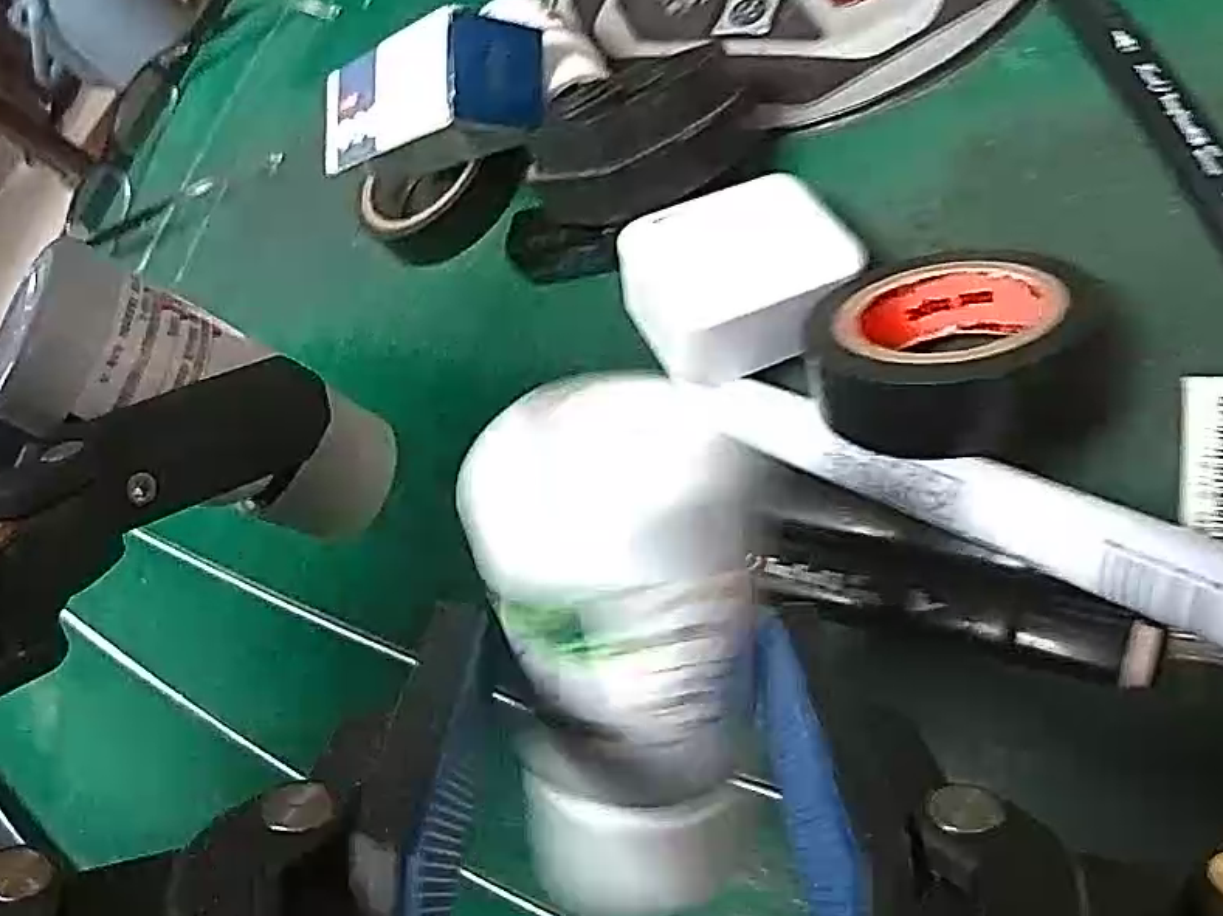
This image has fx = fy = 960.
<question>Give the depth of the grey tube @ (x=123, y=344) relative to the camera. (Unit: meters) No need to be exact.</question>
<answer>0.14</answer>
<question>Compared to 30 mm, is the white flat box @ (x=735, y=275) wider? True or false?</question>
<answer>true</answer>
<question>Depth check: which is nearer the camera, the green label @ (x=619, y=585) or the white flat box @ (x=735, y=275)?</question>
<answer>green label</answer>
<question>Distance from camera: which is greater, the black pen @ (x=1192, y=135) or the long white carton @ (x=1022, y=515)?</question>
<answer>black pen</answer>
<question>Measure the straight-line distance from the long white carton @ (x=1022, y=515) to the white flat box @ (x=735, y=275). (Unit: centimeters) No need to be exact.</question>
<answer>8</answer>
